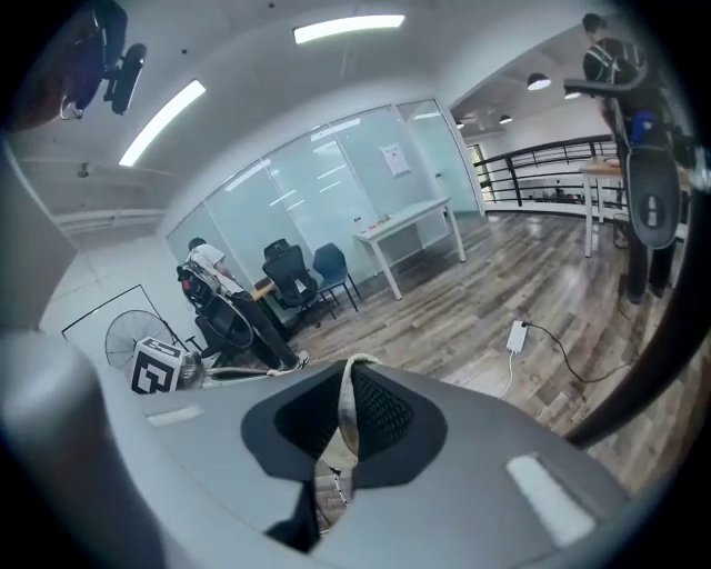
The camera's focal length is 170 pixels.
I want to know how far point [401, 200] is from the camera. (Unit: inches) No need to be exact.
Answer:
Approx. 92 inches
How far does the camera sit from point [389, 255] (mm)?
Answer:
Approx. 2541 millimetres
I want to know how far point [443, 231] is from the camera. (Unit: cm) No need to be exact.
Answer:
Approx. 255 centimetres
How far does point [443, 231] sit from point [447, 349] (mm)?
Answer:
Approx. 2201 millimetres
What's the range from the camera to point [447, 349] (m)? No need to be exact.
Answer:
Approx. 0.97 metres
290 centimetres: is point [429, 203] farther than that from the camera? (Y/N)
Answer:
N
